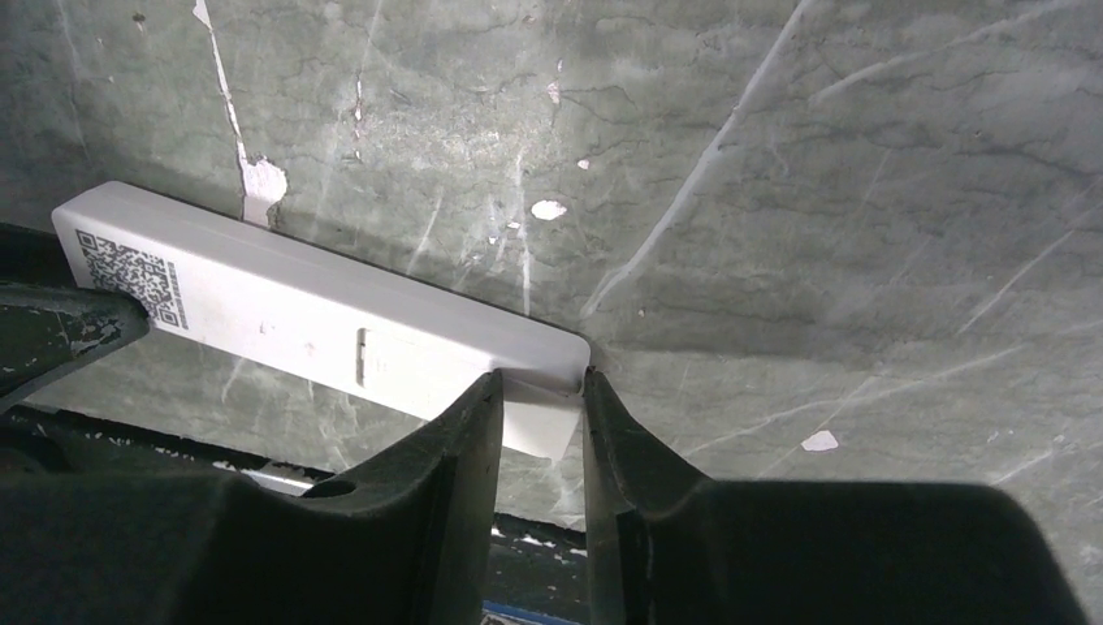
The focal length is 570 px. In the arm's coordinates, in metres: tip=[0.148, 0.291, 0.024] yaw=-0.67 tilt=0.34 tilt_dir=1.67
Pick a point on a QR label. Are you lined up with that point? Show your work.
QR label: at (128, 270)
Spot straight below the gripper: (545, 366)
Error right in the picture: about -0.117 m
Error up in the picture: about 0.021 m
Picture right, in the arm's axes = (cos(yaw), sin(yaw)) = (cos(-0.67), sin(-0.67)) = (0.784, -0.621)
Picture up, in the arm's axes = (-sin(yaw), cos(yaw)) = (0.621, 0.784)
Move = error right * picture right + error up * picture up = -0.117 * (0.784, -0.621) + 0.021 * (0.621, 0.784) = (-0.079, 0.089) m
Target = tip + move = (0.148, 0.291) + (-0.079, 0.089) = (0.069, 0.380) m
Distance to move = sqrt((-0.079)^2 + 0.089^2) = 0.119 m
Lined up (within 0.02 m)? 0.119 >= 0.02, so no
